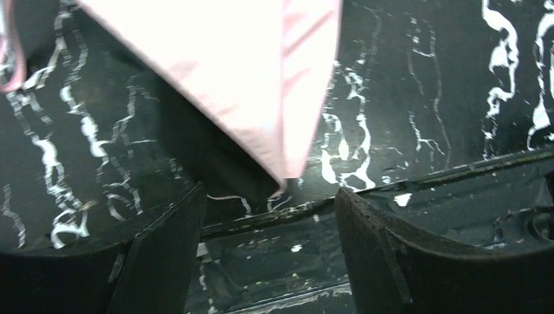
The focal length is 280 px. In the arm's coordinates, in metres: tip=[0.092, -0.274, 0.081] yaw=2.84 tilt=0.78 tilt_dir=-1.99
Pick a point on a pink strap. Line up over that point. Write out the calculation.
Pink strap: pixel (17, 52)
Spot straight below the gripper: (259, 174)
Error right in the image ≈ -0.160 m
Error up in the image ≈ 0.084 m
Image right, in the arm's axes = (cos(yaw), sin(yaw)) = (cos(2.84), sin(2.84)) = (-0.955, 0.297)
Image up, in the arm's axes = (-sin(yaw), cos(yaw)) = (-0.297, -0.955)
Move = error right × image right + error up × image up = -0.160 × (-0.955, 0.297) + 0.084 × (-0.297, -0.955) = (0.128, -0.128) m
Target = tip + move = (0.092, -0.274) + (0.128, -0.128) = (0.220, -0.402) m
Distance to move = √(0.128² + (-0.128)²) = 0.181 m
Already lined up (within 0.02 m)? 0.181 ≥ 0.02, so no
